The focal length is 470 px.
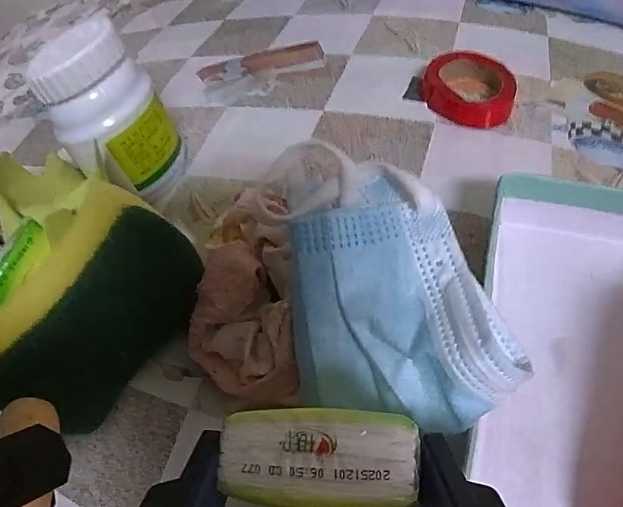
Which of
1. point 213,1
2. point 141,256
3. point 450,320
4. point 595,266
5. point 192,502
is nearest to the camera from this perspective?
point 192,502

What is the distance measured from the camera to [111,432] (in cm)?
18.4

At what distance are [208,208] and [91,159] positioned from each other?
0.069 m

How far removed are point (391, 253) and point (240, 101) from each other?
198 millimetres

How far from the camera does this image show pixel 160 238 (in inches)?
6.39

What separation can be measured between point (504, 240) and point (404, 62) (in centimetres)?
15.5

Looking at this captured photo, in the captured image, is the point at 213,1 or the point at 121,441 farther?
the point at 213,1

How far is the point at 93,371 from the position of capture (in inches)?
6.32

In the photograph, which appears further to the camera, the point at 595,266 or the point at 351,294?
the point at 595,266

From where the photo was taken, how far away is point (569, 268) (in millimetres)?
182

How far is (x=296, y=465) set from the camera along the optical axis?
0.323ft

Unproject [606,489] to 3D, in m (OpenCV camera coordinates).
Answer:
(0.109, 0.082, 0.129)

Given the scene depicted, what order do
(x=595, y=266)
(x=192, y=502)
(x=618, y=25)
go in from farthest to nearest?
(x=618, y=25)
(x=595, y=266)
(x=192, y=502)

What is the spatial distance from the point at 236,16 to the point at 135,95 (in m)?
0.214

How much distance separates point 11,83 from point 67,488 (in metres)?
0.475

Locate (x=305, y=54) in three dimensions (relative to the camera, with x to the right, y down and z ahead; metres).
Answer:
(-0.005, -0.143, 0.314)

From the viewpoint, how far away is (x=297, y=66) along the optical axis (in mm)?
306

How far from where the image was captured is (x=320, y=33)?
328 mm

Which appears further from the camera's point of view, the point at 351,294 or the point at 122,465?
the point at 122,465

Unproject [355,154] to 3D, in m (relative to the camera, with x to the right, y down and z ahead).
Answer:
(0.023, -0.054, 0.246)

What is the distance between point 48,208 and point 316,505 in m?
0.213

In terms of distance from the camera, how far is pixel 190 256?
0.179 metres

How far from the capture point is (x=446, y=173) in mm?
228
